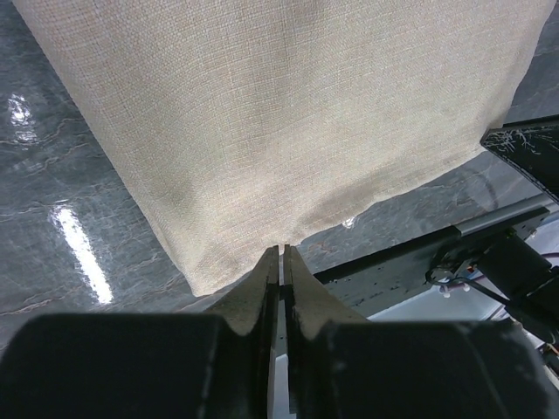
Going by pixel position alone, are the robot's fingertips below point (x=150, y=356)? No
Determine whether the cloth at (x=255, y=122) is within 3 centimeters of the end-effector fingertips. No
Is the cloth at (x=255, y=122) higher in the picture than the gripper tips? Yes
